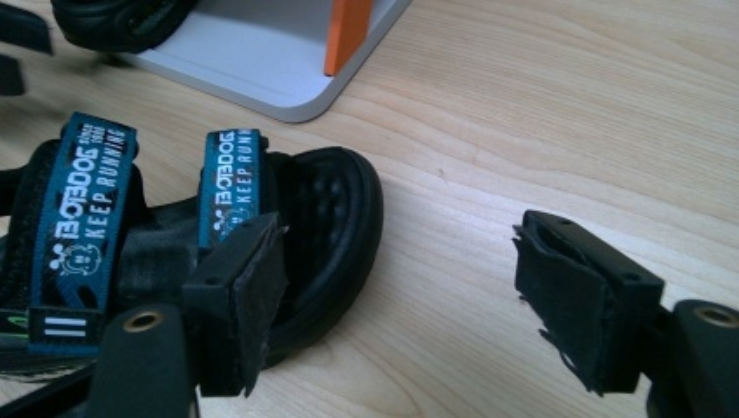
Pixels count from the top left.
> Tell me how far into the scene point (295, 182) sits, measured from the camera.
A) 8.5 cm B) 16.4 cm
B) 16.4 cm
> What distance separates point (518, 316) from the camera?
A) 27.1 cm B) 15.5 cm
B) 15.5 cm
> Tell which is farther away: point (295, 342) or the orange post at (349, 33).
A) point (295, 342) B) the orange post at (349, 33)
B) the orange post at (349, 33)
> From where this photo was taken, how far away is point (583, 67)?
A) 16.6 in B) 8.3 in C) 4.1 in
B) 8.3 in
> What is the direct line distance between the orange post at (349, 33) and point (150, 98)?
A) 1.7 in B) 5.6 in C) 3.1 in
B) 5.6 in
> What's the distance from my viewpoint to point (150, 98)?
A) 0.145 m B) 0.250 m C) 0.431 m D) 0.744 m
B) 0.250 m
